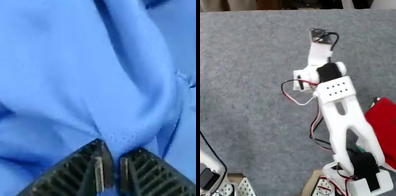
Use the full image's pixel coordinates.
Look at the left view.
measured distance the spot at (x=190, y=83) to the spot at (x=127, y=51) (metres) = 0.04
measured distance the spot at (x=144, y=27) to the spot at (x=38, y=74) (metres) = 0.04
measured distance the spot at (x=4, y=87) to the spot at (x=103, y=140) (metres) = 0.04
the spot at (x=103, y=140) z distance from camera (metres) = 0.13
